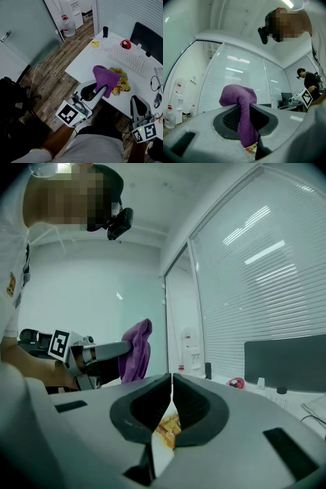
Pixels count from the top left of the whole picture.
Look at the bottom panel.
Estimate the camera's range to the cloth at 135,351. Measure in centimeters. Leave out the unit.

18.5

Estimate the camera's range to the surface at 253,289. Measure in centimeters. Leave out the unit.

40.5

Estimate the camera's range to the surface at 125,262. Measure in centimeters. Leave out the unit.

178.8

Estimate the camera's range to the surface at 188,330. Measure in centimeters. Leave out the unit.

206.0

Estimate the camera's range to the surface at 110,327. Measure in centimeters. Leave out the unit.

153.6

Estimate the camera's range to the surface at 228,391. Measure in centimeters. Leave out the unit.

6.1

